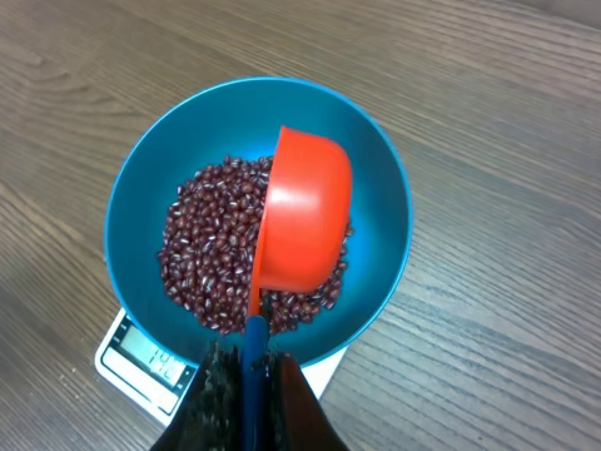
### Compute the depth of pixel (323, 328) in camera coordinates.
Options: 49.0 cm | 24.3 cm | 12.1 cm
24.3 cm

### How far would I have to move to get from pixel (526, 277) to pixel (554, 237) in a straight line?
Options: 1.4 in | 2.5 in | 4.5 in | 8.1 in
1.4 in

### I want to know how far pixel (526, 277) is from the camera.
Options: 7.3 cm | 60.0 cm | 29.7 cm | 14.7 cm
29.7 cm

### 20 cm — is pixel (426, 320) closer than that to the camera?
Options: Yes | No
No

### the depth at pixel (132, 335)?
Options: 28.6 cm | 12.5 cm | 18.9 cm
28.6 cm

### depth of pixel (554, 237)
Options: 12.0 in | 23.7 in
12.0 in

